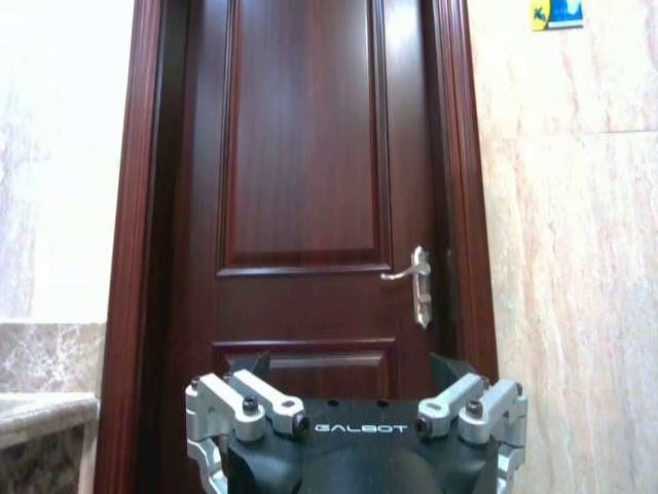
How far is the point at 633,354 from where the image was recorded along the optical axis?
66.1 cm

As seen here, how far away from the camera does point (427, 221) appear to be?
0.82 metres

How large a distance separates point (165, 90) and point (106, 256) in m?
0.33

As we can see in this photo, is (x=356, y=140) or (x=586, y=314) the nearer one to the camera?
(x=586, y=314)

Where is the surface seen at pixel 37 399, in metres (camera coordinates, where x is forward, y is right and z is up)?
(0.673, -0.601, -0.231)

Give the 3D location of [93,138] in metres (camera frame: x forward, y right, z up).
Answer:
(0.792, -0.574, 0.196)

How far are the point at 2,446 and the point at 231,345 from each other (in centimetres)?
40.1

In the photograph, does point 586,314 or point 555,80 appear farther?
point 555,80

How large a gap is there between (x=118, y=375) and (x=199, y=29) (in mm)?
719

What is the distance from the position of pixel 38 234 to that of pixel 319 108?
2.294 ft

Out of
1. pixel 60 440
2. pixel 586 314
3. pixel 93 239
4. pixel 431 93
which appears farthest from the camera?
pixel 431 93

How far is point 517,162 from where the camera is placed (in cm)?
74.1

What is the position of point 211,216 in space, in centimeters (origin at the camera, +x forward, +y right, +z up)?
(85.4, -31.3, 6.1)

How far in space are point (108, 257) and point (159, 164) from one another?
0.20 m

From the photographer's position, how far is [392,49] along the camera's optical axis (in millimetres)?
913

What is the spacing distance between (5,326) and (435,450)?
965 mm

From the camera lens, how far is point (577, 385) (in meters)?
0.66

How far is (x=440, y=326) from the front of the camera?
0.77 m

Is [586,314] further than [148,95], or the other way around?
[148,95]

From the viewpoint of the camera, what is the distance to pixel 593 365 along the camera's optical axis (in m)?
0.66

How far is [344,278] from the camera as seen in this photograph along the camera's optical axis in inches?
32.00

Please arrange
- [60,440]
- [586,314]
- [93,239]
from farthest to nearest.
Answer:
[93,239] → [586,314] → [60,440]

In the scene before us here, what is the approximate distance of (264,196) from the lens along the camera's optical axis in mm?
862
